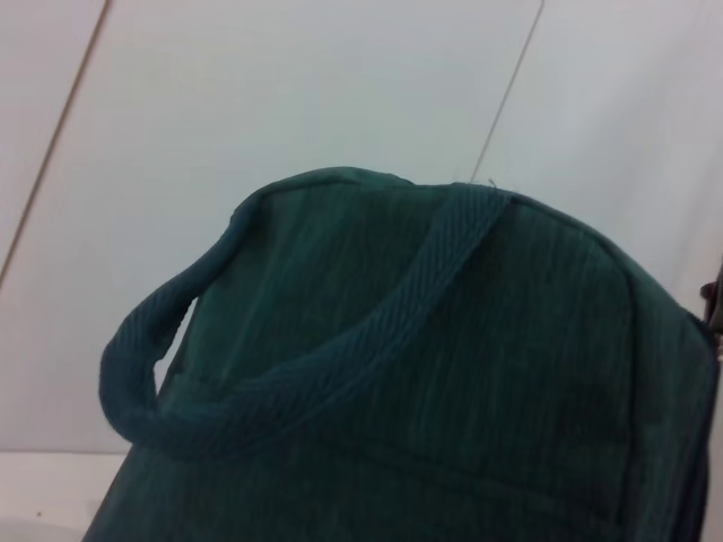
the surface at (43,489) → the surface at (467,59) length ... 43.9 centimeters
range to the surface at (572,58) ... 68.2 centimeters
Distance (the surface at (694,244), the surface at (695,270)) ... 6.8 centimeters
the surface at (695,270) depth from viewpoint ... 116.0 centimeters
depth reading for the surface at (694,244) ... 111.2 centimeters
the surface at (684,127) depth (from camera) ... 92.7 centimeters
z offset the surface at (467,59) from the surface at (43,489) ... 20.5 centimeters
camera-to-surface at (35,125) distance ... 35.6 centimeters
